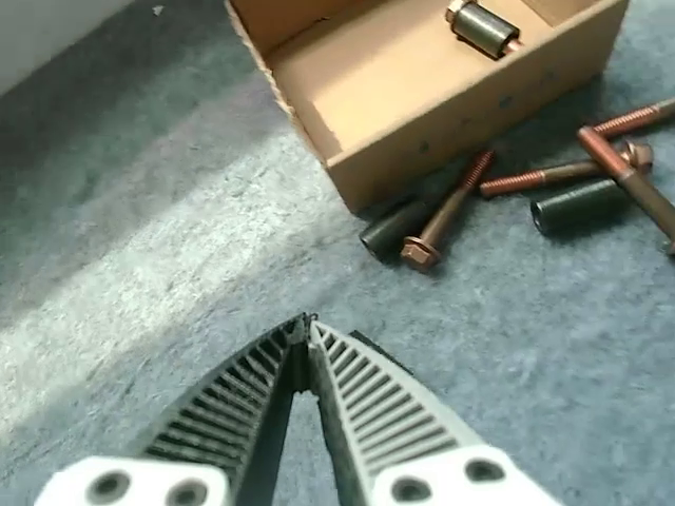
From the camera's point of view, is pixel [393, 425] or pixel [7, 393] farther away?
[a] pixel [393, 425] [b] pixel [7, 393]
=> [b]
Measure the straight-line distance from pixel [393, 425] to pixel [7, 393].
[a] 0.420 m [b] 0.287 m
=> [b]
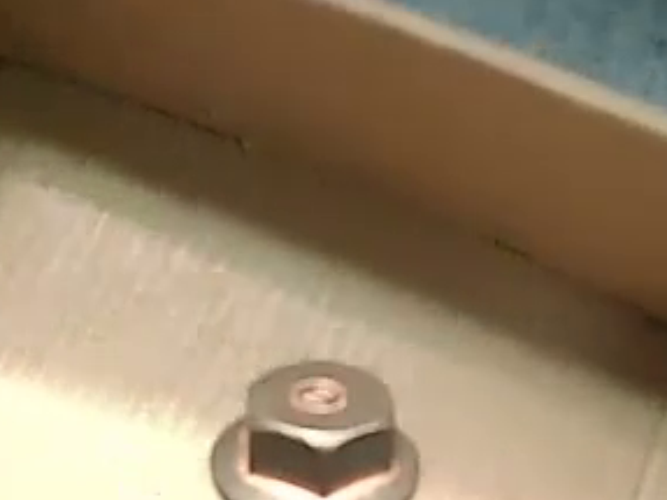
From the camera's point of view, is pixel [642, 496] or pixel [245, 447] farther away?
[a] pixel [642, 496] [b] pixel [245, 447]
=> [a]
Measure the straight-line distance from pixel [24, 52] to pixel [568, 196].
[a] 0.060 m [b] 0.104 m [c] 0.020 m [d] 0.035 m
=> [b]
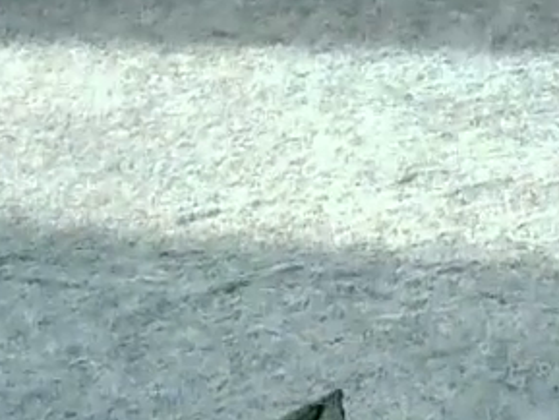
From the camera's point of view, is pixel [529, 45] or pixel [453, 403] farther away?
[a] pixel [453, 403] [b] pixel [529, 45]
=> [b]
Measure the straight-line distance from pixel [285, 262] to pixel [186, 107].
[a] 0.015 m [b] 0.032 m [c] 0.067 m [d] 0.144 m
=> [c]
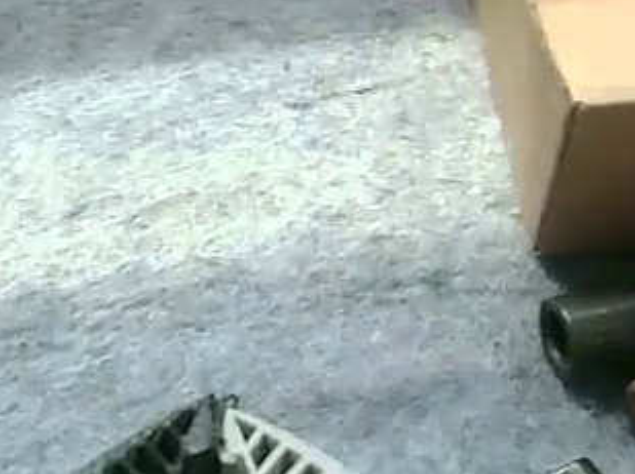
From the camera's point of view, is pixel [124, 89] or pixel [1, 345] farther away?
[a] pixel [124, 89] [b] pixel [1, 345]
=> [a]
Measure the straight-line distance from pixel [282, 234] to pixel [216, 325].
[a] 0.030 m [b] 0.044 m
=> [a]
